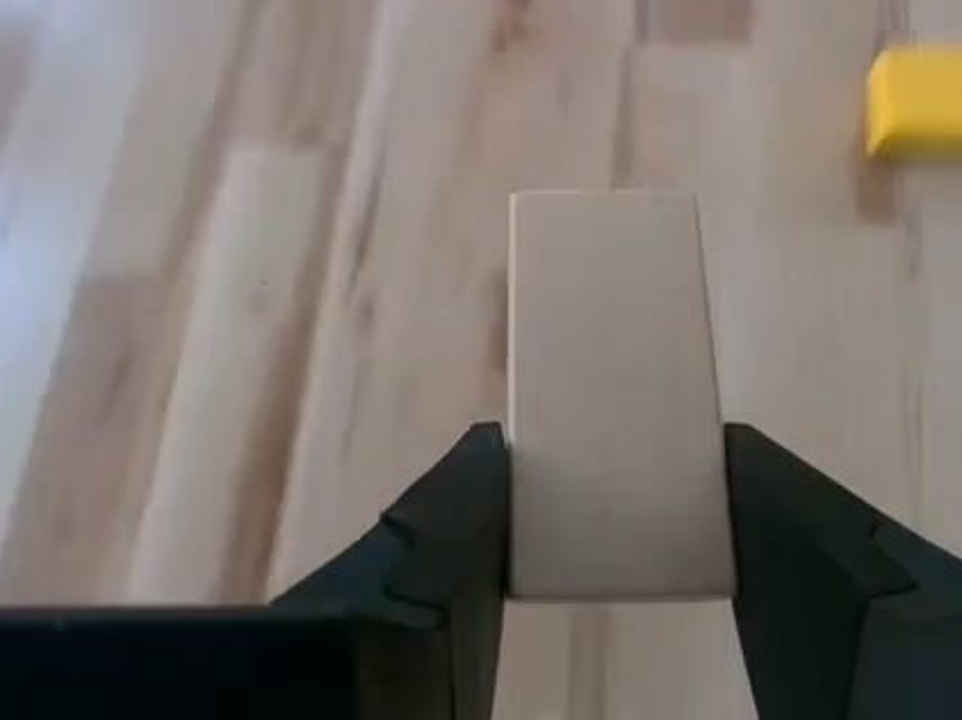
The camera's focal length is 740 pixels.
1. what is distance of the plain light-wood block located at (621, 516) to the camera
9.3cm
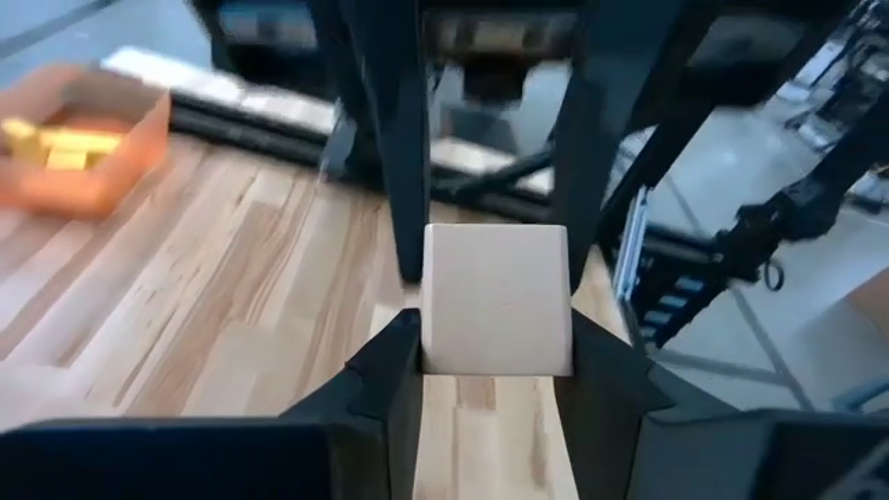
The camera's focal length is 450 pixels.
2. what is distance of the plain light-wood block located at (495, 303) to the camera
9.1cm
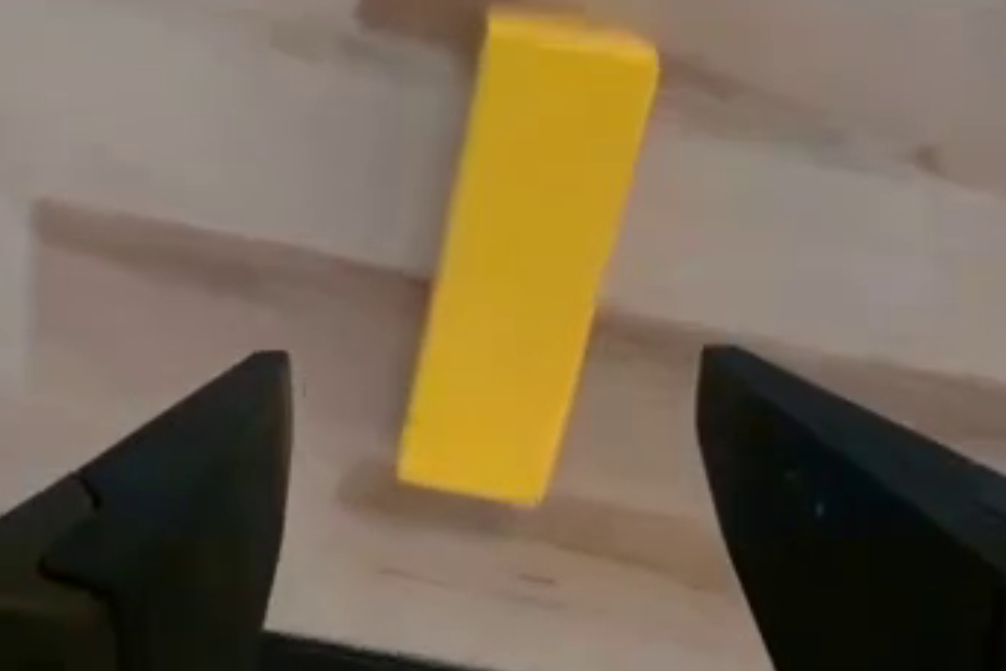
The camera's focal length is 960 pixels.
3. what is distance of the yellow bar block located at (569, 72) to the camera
15.2cm
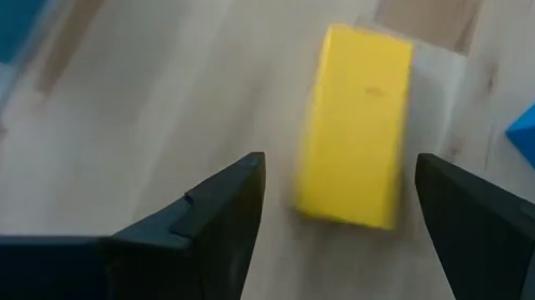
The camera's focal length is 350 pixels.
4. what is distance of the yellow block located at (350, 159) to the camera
10.4cm
